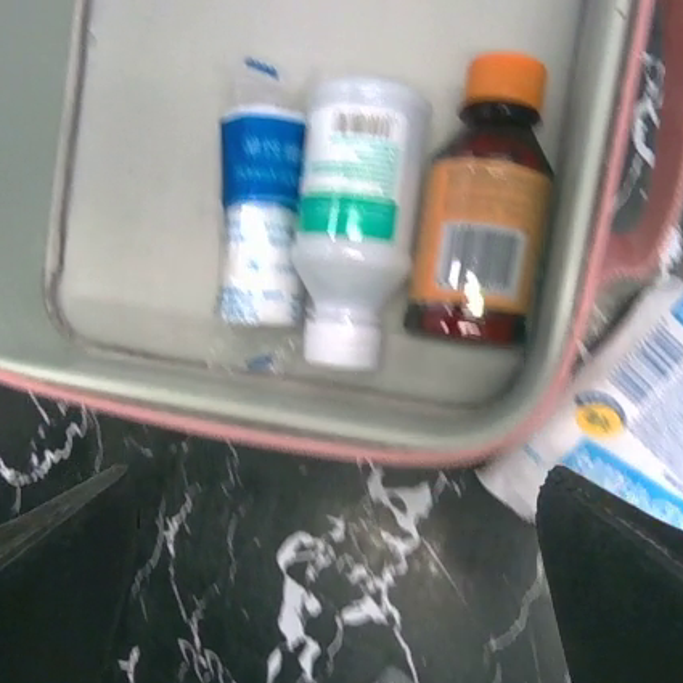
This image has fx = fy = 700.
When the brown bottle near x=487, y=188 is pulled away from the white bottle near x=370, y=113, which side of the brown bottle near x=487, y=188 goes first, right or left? right
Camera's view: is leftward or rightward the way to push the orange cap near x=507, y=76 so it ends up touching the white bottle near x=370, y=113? leftward
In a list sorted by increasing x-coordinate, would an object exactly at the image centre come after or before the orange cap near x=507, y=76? before
